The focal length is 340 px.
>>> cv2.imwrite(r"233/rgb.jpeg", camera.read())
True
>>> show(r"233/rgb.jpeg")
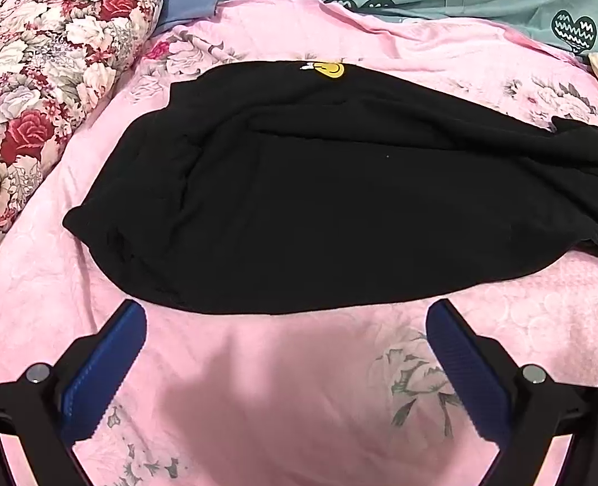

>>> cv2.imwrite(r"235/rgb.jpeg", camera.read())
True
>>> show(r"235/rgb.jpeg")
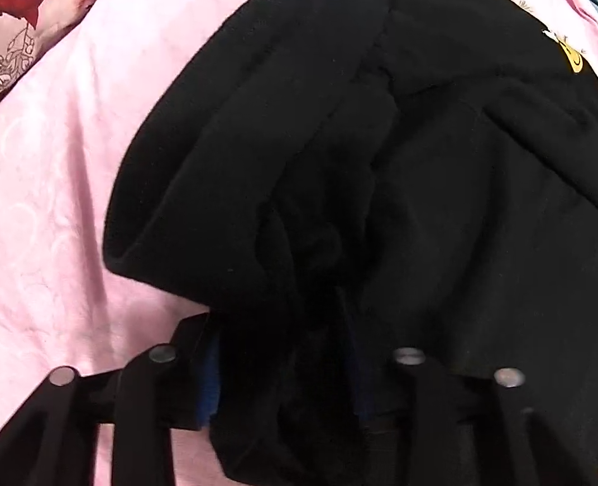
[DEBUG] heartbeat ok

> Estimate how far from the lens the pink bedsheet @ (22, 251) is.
about 11.5 cm
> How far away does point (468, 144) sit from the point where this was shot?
about 15.3 cm
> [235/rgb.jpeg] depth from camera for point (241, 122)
about 11.6 cm
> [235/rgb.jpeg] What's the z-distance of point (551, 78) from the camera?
about 16.7 cm
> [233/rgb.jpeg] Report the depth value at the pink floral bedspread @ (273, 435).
about 18.4 cm
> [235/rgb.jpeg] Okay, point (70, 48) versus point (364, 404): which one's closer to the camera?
point (364, 404)
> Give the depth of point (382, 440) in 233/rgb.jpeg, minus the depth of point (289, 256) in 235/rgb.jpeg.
6.3 cm
